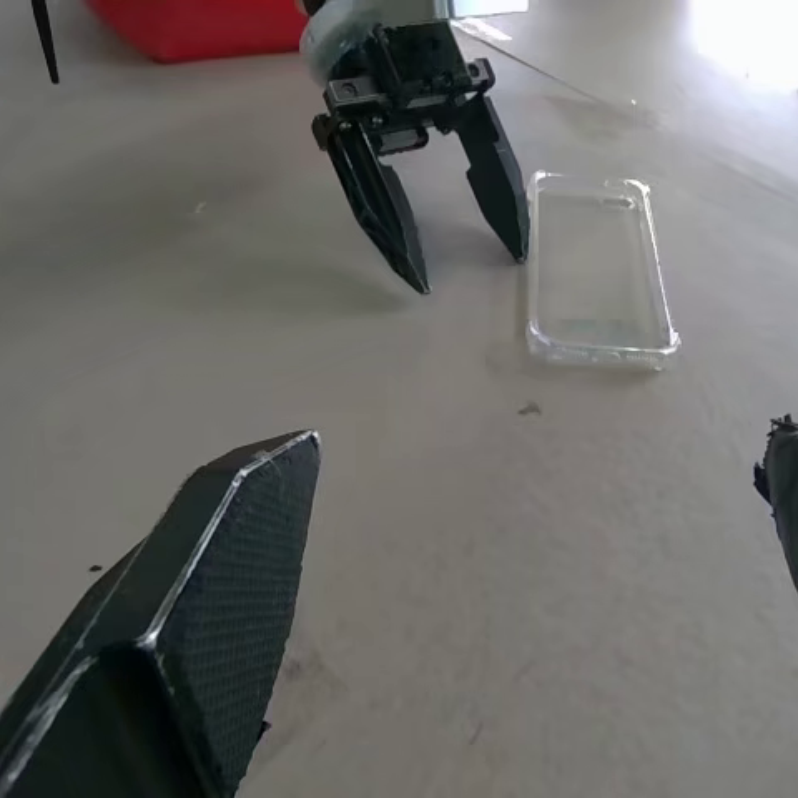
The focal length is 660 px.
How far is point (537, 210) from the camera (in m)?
0.317
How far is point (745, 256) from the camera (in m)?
0.304
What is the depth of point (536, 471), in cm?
21.6
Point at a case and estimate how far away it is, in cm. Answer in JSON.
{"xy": [600, 275], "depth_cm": 28.7}
